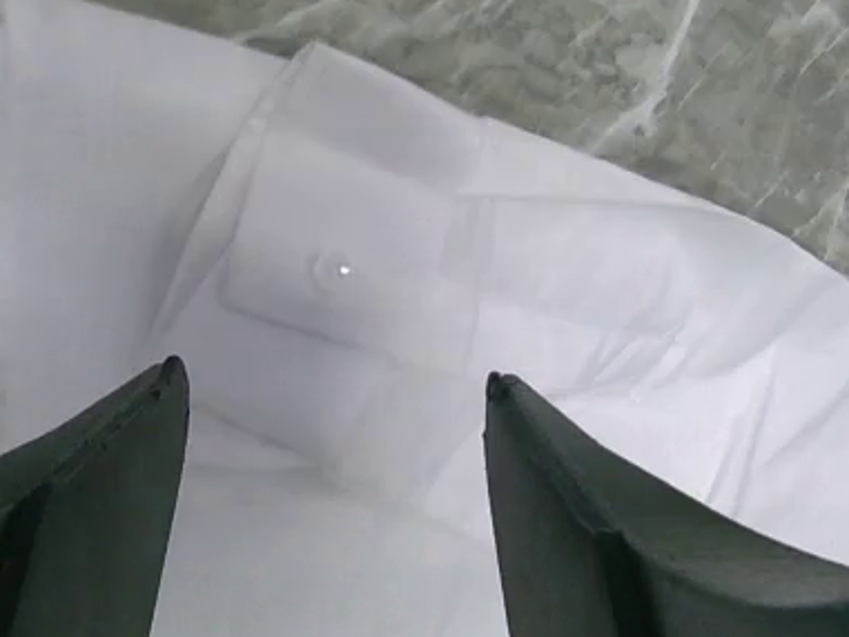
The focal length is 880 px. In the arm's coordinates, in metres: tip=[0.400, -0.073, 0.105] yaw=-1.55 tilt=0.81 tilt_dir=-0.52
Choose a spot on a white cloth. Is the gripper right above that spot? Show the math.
White cloth: at (128, 190)
Where the gripper would land: (181, 283)
Error right in the picture ≈ -0.012 m
Error up in the picture ≈ 0.025 m
Picture right, in the arm's axes = (cos(yaw), sin(yaw)) = (cos(-1.55), sin(-1.55)) = (0.021, -1.000)
Picture up, in the arm's axes = (-sin(yaw), cos(yaw)) = (1.000, 0.021)
Move = error right × picture right + error up × picture up = -0.012 × (0.021, -1.000) + 0.025 × (1.000, 0.021) = (0.025, 0.013) m
New position = tip + move = (0.400, -0.073) + (0.025, 0.013) = (0.425, -0.060) m
Distance to move = √(0.025² + 0.013²) = 0.028 m
Lined up (within 0.02 m)? 0.028 ≥ 0.02, so no
